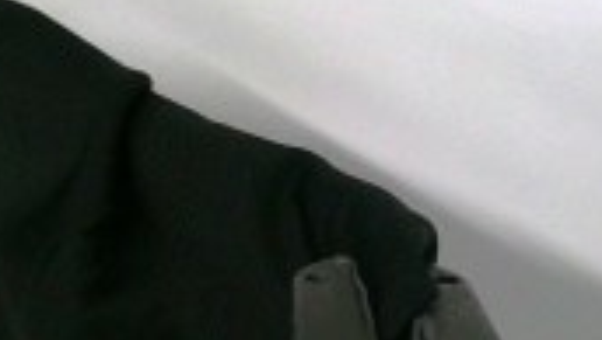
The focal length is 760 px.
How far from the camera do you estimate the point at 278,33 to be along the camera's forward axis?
0.274 m

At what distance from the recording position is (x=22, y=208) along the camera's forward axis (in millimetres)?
174

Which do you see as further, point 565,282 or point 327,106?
point 327,106

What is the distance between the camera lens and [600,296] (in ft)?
0.567

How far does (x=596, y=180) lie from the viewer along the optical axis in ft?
0.627

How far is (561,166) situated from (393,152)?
0.048 metres

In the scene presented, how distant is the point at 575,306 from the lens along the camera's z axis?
0.174m

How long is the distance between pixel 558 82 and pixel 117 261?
0.128m

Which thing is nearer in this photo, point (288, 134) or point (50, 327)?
point (50, 327)

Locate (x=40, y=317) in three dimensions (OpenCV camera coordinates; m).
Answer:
(-0.059, 0.033, 0.169)

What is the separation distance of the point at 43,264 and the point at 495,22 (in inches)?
5.86

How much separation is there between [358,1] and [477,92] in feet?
0.208

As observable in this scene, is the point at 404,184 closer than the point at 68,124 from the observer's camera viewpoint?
No

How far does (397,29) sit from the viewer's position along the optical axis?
0.825ft

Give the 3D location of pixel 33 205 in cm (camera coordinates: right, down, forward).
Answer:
(-6.1, 0.8, 17.4)

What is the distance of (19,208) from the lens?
0.174m

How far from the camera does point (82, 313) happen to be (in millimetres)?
166
